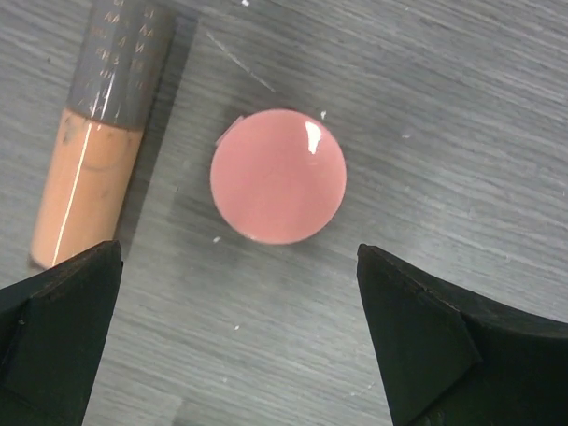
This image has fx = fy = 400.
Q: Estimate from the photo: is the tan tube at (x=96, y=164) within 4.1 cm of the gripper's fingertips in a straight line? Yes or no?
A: no
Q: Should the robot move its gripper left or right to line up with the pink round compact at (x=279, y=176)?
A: right
